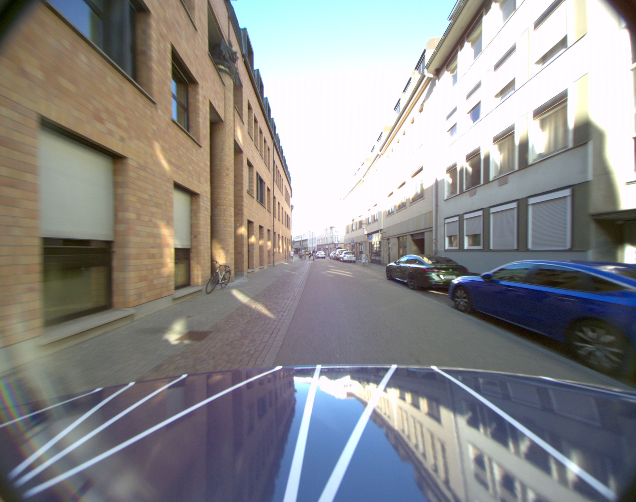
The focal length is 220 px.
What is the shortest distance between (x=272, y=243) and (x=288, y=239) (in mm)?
14413

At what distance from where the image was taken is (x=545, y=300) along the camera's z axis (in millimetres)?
3537

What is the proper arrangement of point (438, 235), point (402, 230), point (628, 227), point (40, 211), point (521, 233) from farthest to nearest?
point (402, 230) → point (438, 235) → point (521, 233) → point (628, 227) → point (40, 211)

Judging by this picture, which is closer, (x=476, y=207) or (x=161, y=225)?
(x=161, y=225)

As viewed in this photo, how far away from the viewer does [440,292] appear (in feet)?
30.6

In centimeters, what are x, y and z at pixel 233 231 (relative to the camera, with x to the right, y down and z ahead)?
(-488, -127, 1273)

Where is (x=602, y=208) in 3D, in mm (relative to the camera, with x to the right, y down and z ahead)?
(6866, -1085, 5420)

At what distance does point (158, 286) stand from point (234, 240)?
7364 millimetres

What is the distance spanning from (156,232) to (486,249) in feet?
36.8

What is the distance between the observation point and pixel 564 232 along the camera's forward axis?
19.8ft

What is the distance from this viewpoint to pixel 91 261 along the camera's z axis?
4.33 m

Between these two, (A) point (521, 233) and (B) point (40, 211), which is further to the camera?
(A) point (521, 233)

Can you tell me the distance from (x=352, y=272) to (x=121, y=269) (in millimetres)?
13416

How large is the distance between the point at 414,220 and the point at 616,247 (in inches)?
421

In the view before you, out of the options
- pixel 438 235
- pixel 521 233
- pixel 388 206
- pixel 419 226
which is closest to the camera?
pixel 521 233

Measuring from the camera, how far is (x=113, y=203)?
4577mm

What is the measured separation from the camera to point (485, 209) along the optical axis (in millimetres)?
8940

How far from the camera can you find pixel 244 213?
13.0m

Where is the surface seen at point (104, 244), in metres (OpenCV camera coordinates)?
(-4.31, -0.18, 4.49)

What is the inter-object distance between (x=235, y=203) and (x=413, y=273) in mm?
10030

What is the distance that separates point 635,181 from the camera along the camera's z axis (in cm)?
527

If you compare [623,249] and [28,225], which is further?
[623,249]

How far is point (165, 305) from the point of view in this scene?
5832 mm
